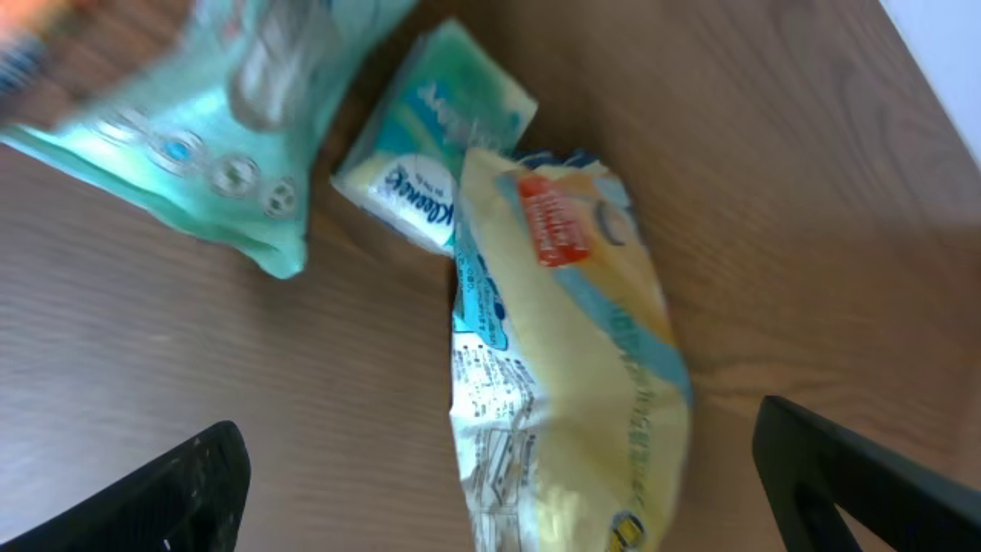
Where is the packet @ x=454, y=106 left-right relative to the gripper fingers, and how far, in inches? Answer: My estimate is 0.5 inches left.
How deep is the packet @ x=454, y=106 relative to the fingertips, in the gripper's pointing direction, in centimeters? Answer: 11.6 centimeters forward.
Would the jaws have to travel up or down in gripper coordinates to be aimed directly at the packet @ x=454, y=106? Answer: Shift up.
